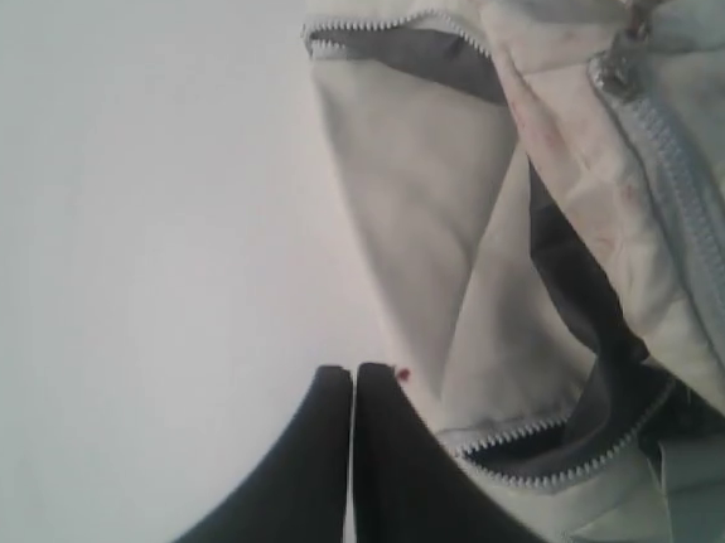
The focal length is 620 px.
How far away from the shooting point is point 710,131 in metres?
0.194

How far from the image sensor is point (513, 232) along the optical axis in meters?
0.287

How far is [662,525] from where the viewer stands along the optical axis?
0.261m

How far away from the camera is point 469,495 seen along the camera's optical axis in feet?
0.254

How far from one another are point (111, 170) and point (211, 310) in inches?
3.86

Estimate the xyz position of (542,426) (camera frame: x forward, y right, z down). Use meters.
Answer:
(0.265, 0.074, 0.064)

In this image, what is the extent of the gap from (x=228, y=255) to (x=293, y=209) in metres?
0.042

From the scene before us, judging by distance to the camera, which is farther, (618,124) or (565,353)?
(565,353)

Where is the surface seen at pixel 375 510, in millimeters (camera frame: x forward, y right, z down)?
(79, 2, 29)

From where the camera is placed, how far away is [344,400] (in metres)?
0.100

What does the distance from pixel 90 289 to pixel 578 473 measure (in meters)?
0.253

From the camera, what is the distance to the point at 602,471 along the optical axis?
9.87 inches

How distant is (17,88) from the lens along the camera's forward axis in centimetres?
35.0

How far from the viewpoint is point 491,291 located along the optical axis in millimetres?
285

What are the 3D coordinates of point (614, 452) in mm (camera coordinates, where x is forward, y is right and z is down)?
(246, 96, 69)

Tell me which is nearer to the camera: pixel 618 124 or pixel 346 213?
pixel 618 124

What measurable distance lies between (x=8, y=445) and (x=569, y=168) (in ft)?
1.005

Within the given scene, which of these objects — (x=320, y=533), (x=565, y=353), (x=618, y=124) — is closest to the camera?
(x=320, y=533)

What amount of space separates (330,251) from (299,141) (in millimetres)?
62

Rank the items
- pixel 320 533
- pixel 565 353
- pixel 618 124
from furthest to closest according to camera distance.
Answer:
pixel 565 353, pixel 618 124, pixel 320 533

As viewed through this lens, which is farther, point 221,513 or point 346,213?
point 346,213

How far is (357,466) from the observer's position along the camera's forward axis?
0.330 feet

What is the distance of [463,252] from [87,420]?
0.692 feet
